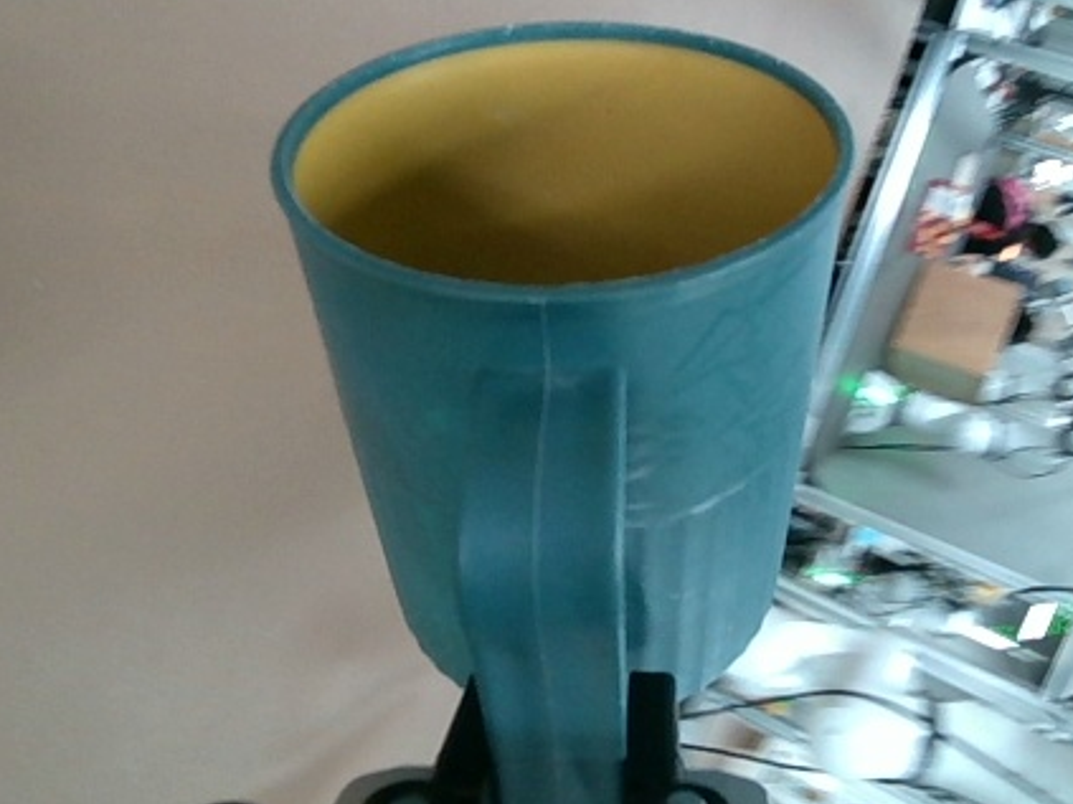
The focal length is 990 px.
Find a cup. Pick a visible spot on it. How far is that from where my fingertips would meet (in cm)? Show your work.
Where the fingertips would meet: pixel (570, 725), depth ~ 16.4 cm
Cup: pixel (564, 229), depth ~ 17.5 cm
Ahead = object depth - fingertip depth = 17.5 - 16.4 = 1.1 cm
Right of the fingertips ~ -0.2 cm
Down from the fingertips ~ -8.4 cm
Straight-line distance = sqrt(ahead**2 + right**2 + down**2) = sqrt(1.1**2 + (-0.2)**2 + (-8.4)**2) = 8.5 cm
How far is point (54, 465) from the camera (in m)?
0.422
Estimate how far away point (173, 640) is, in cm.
53.8
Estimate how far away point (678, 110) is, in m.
0.164
